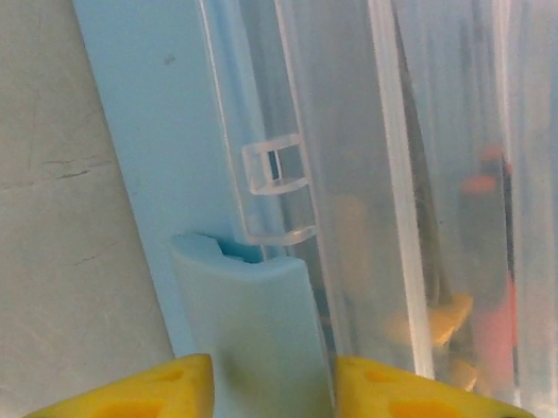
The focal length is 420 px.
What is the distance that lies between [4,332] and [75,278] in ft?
0.08

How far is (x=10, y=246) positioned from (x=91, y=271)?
2.5 cm

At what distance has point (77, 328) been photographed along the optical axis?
0.13m

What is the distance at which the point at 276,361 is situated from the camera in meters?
0.08

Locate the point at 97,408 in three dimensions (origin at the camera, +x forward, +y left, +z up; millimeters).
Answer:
(66, 29, -33)

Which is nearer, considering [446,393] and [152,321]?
[446,393]

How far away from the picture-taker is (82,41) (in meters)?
0.13

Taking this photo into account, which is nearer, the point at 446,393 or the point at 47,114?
the point at 446,393

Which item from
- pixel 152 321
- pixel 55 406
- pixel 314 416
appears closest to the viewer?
pixel 55 406

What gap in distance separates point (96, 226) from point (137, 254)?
0.02 metres

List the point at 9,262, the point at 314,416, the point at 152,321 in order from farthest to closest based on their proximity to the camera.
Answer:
the point at 152,321 > the point at 9,262 > the point at 314,416

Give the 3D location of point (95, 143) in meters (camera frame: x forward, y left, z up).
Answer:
(0.132, 0.059, 0.021)

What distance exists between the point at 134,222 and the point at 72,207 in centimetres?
2.1

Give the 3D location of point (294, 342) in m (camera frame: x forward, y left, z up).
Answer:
(0.085, -0.003, -0.028)

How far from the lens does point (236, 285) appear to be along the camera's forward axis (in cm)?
8.7

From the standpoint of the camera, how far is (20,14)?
11.6cm

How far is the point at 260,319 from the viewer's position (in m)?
0.08

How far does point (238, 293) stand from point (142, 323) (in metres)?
0.07

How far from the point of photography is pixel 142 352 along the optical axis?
0.476 ft

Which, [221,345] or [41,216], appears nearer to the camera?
[221,345]

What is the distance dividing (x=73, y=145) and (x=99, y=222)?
2.5 centimetres

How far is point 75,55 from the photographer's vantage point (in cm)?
12.7

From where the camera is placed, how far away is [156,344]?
0.489 ft
